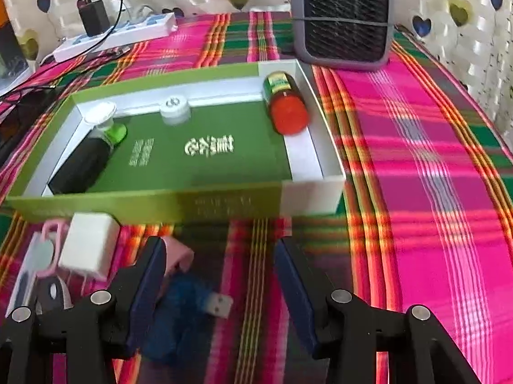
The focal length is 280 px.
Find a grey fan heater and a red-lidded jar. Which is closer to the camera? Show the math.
Grey fan heater: at (340, 12), depth ≈ 23.4 cm
Red-lidded jar: at (286, 98), depth ≈ 20.7 cm
Comparison: 20.7 < 23.4
Closer to the camera: red-lidded jar
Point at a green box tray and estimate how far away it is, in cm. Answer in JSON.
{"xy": [148, 204], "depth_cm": 16.4}
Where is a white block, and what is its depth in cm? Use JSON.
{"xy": [89, 245], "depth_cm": 15.7}
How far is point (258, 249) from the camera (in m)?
0.162
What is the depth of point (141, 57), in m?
0.381
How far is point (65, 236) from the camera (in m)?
0.165
